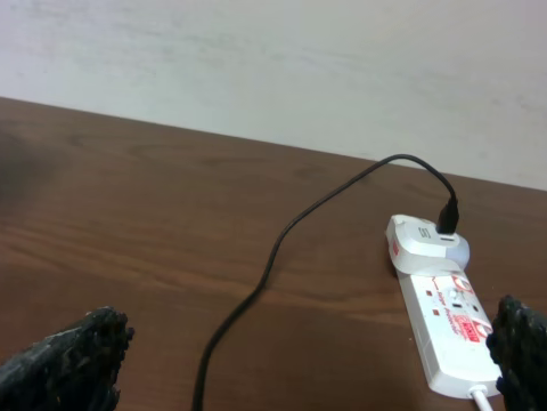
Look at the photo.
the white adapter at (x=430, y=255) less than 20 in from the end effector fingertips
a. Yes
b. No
a
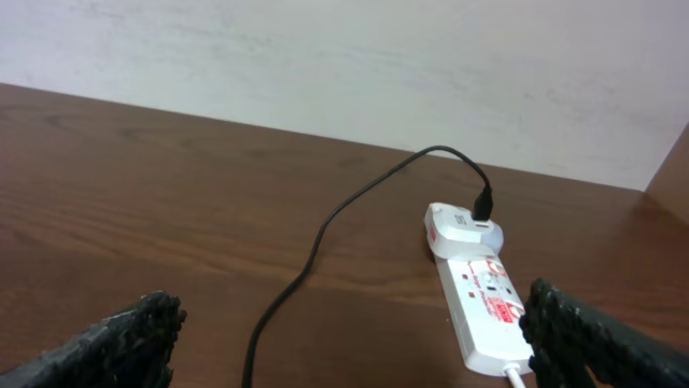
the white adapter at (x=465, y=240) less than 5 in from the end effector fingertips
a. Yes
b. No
b
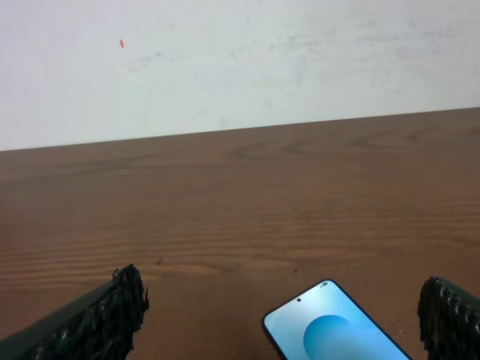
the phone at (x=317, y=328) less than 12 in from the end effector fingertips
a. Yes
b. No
a
